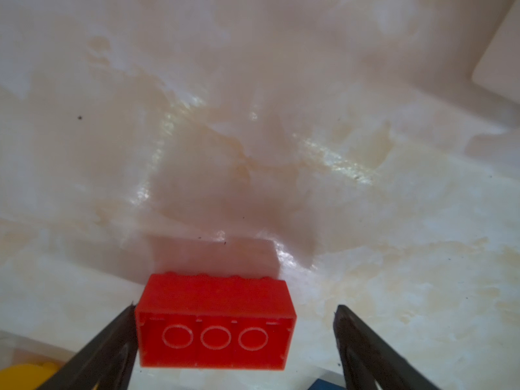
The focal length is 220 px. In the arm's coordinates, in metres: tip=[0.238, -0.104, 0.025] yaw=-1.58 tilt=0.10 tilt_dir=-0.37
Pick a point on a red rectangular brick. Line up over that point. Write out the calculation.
Red rectangular brick: pixel (215, 324)
Where the gripper would land: (235, 317)
Error right in the picture ≈ -0.008 m
Error up in the picture ≈ 0.000 m
Picture right, in the arm's axes = (cos(yaw), sin(yaw)) = (cos(-1.58), sin(-1.58)) = (-0.009, -1.000)
Picture up, in the arm's axes = (-sin(yaw), cos(yaw)) = (1.000, -0.009)
Move = error right × picture right + error up × picture up = -0.008 × (-0.009, -1.000) + 0.000 × (1.000, -0.009) = (0.000, 0.008) m
Target = tip + move = (0.238, -0.104) + (0.000, 0.008) = (0.238, -0.096) m
Length of the move = √(0.000² + 0.008²) = 0.008 m
Lined up before moving (within 0.02 m)? 0.008 < 0.02, so yes
